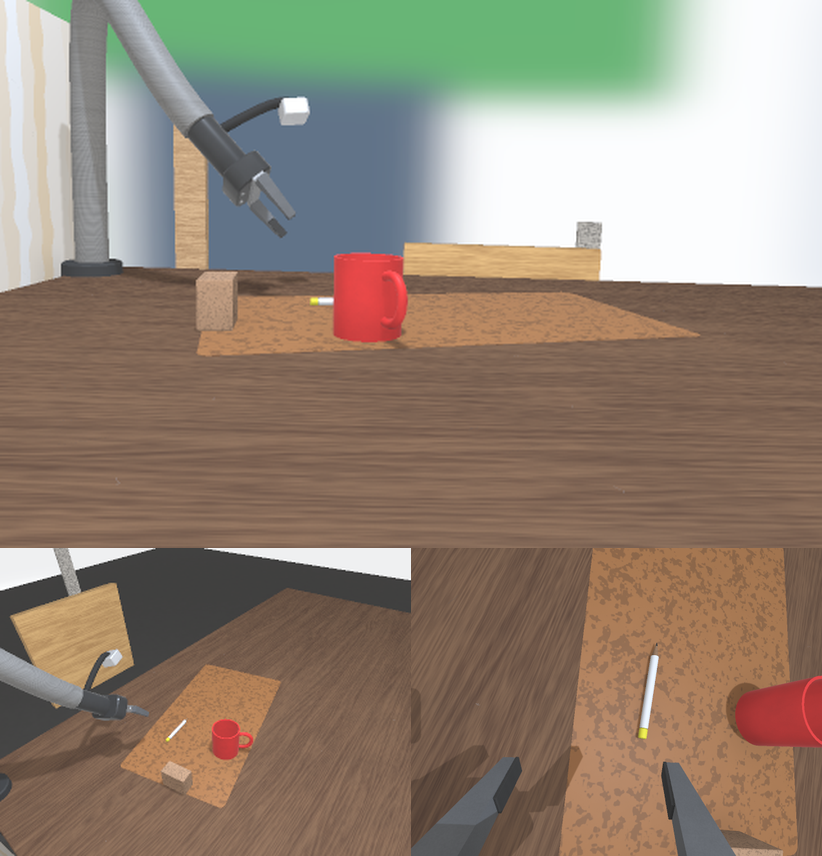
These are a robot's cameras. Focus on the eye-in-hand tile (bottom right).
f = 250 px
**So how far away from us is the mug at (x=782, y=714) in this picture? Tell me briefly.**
25.0 cm from the camera.

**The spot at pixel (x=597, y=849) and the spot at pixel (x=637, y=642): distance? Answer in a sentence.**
The distance is about 21.6 cm.

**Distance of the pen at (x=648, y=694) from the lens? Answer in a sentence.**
The camera is 26.3 cm from the pen at (x=648, y=694).

